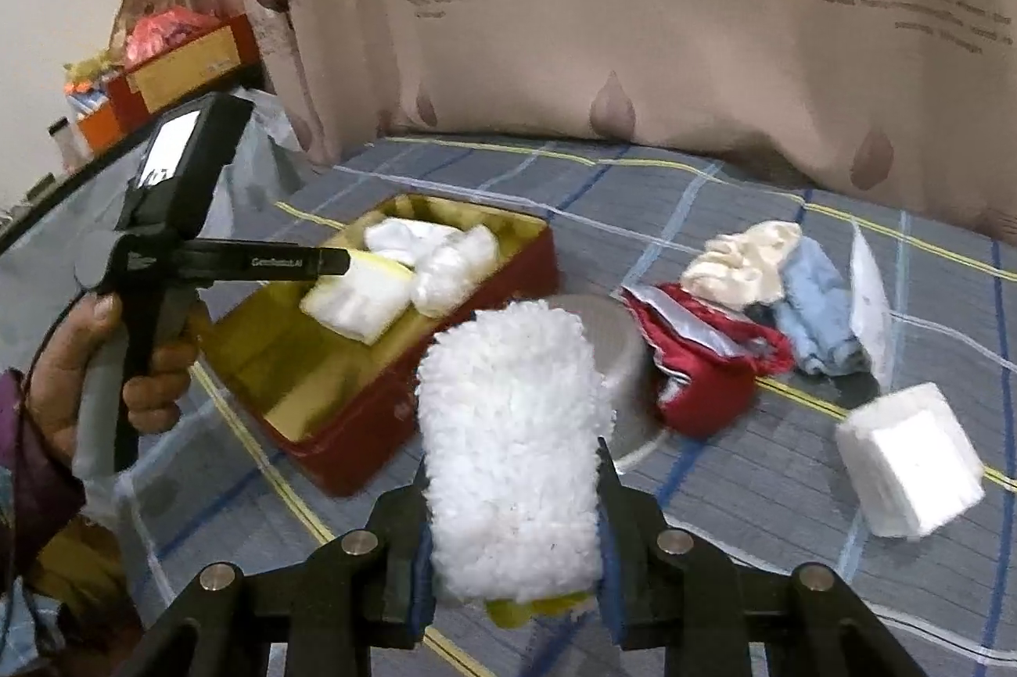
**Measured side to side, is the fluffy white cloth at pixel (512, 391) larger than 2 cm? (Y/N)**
Y

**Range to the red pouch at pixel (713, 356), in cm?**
~22.7 cm

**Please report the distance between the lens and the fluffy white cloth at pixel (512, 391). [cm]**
~10.4 cm

